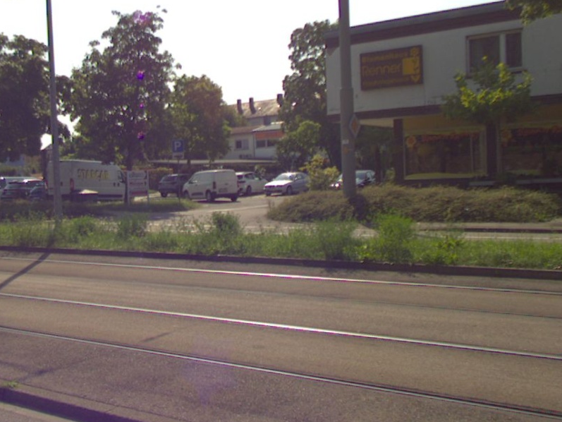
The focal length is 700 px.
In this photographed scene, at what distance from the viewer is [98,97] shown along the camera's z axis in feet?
109

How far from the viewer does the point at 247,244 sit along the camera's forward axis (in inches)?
480

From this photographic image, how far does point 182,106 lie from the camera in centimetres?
5620

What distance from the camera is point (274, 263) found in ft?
37.6

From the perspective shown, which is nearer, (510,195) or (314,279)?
(314,279)

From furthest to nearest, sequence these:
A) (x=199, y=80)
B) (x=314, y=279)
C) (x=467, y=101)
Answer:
(x=199, y=80), (x=467, y=101), (x=314, y=279)

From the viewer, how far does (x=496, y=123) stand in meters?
29.0

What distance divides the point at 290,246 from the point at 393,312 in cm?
426

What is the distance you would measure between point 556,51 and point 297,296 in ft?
67.1

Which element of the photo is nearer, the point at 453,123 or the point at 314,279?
the point at 314,279

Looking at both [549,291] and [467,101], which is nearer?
[549,291]

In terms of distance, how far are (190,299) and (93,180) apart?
3078 cm

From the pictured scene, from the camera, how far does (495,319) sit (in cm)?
736

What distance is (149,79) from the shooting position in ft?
109

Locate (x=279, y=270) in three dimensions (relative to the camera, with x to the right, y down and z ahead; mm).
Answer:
(-55, 873, 10829)

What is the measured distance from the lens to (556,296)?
339 inches

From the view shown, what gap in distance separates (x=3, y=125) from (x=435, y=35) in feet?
61.5

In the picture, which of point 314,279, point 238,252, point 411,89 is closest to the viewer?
point 314,279

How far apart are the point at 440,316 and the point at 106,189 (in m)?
33.4

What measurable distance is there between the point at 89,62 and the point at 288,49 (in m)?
28.2

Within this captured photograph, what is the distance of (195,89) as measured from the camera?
54.0 meters

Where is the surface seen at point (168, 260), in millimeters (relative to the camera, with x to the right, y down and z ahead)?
(-1982, 852, 12257)

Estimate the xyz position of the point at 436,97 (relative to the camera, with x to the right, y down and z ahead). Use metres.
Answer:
(5.59, -4.14, 27.94)
